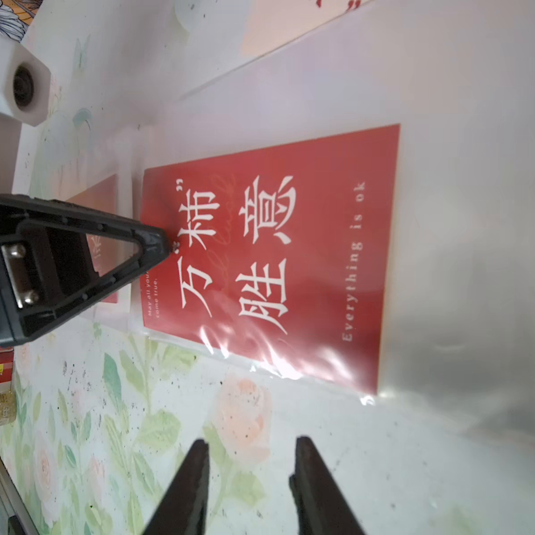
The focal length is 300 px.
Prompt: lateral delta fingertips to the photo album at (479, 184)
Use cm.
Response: 7.7 cm right

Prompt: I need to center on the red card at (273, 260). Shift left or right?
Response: right

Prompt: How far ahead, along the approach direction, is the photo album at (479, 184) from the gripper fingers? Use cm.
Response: 4.2 cm

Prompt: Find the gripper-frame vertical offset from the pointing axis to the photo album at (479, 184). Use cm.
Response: 6.9 cm up

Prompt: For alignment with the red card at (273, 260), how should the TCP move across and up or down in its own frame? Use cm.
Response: 1.1 cm right / 2.9 cm up

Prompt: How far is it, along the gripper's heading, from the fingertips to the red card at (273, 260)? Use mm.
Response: 76 mm

